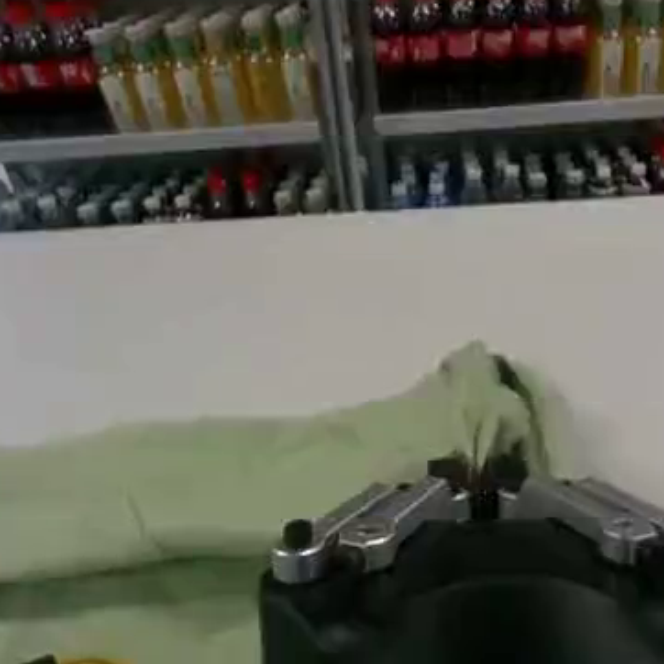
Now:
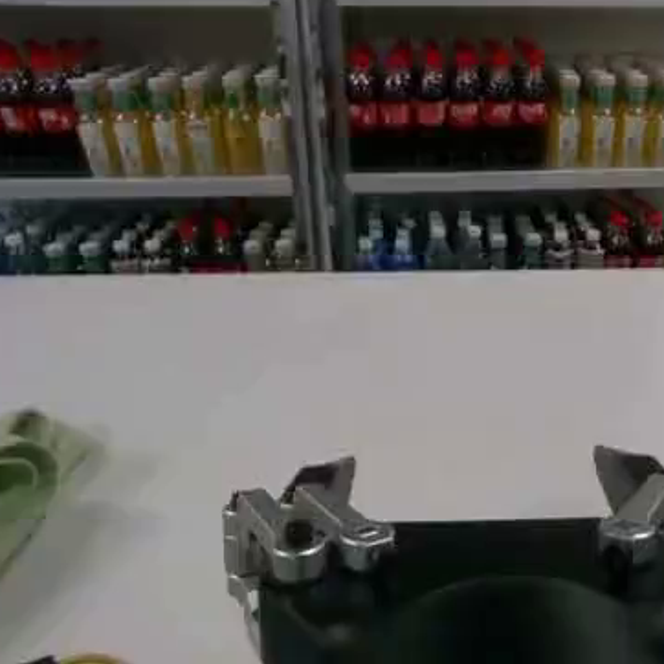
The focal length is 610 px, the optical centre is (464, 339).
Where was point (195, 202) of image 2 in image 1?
[222, 155]
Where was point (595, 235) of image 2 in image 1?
[640, 169]
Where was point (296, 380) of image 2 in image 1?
[330, 326]
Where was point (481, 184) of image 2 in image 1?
[516, 119]
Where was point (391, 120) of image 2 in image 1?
[421, 54]
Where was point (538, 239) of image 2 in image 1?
[579, 176]
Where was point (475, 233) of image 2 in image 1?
[513, 173]
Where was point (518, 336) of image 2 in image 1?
[571, 270]
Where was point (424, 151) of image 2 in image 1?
[456, 86]
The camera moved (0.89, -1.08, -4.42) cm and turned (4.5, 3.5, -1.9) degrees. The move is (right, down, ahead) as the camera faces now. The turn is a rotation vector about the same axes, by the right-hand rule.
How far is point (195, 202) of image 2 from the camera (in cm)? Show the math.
In image 1: (222, 155)
Lens distortion: small
With the camera's turn undone = (222, 155) rotated by (-4.5, -3.5, 1.9) degrees = (189, 194)
Shift in y = 194 − 202 = -8 px, too small to triangulate
Depth ≈ 147.5 cm
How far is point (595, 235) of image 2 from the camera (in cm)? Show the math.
In image 1: (640, 169)
Lens distortion: small
With the camera's turn undone = (640, 169) rotated by (-4.5, -3.5, 1.9) degrees = (602, 227)
Shift in y = 227 − 235 = -8 px, too small to triangulate
Depth ≈ 139.5 cm
